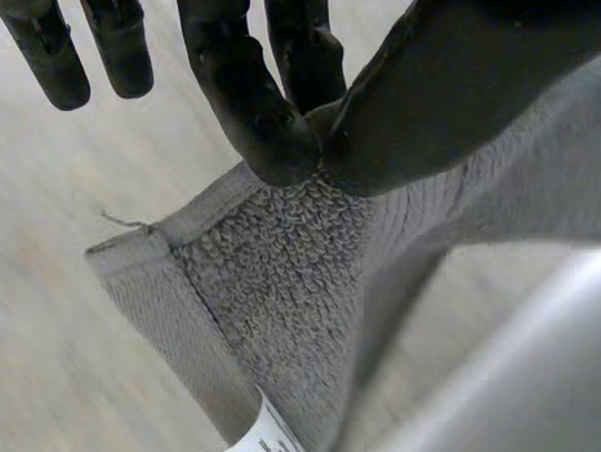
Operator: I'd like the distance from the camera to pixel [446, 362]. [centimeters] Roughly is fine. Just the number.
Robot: 65
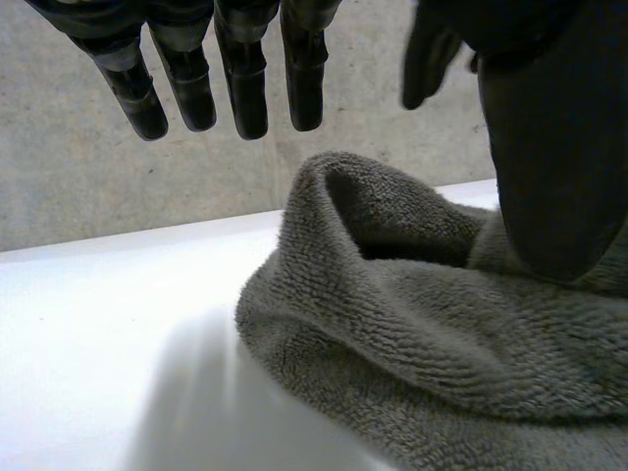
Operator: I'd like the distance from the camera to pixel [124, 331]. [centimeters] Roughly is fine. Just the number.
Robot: 32
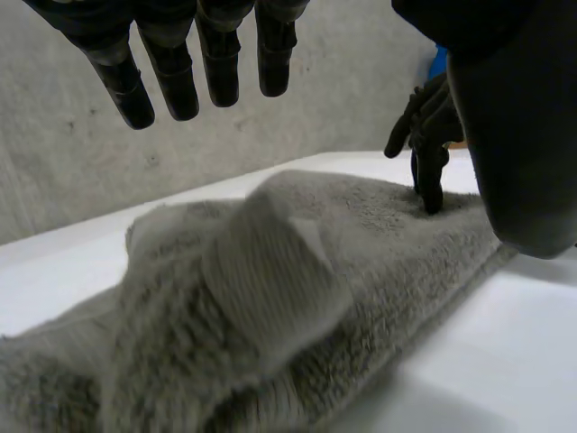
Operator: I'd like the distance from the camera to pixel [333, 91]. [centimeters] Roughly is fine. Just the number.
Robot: 93
